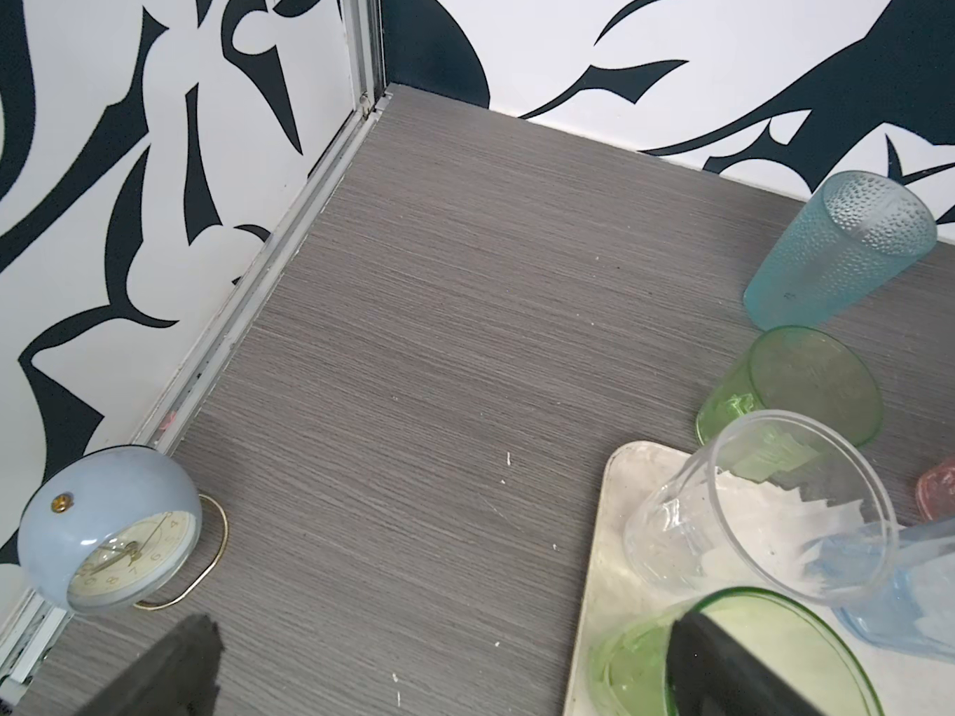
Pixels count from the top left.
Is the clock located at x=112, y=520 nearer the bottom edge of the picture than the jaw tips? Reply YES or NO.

NO

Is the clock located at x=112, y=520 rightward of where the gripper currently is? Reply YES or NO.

NO

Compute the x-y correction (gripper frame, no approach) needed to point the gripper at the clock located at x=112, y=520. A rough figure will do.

17 centimetres to the left and 9 centimetres down

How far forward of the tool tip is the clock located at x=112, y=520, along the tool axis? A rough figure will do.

13 centimetres

